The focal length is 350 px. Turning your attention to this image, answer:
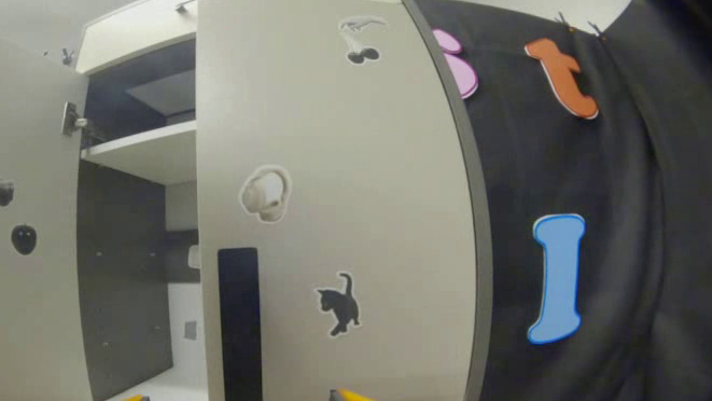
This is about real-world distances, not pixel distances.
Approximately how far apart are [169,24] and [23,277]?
1.457 ft

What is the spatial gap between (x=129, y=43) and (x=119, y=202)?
0.979 feet

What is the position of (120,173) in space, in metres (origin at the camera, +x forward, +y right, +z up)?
(0.471, -0.379, 0.067)

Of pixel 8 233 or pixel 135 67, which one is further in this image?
pixel 135 67

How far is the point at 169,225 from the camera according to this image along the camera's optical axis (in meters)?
0.61

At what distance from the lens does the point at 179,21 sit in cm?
40.0

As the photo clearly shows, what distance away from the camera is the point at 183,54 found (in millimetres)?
431

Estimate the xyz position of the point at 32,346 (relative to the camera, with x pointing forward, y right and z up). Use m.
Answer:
(0.224, -0.351, -0.180)

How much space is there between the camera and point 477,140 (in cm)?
71.0

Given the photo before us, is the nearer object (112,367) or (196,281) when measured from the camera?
(112,367)

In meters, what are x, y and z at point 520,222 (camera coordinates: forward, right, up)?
(0.686, 0.358, -0.035)

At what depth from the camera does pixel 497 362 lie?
2.158 feet

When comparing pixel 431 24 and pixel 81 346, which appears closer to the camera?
pixel 81 346

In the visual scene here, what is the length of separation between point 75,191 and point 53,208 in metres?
0.05

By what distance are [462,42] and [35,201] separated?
3.000 feet

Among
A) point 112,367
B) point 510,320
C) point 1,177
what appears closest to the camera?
point 1,177

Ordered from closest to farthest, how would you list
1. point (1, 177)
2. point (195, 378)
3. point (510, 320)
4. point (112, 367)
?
point (1, 177) → point (112, 367) → point (195, 378) → point (510, 320)

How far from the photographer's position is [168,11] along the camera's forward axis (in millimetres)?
407

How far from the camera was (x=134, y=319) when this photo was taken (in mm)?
458

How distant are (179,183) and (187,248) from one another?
0.15 metres

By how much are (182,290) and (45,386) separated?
379mm

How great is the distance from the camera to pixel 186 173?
562mm

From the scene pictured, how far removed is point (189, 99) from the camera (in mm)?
587
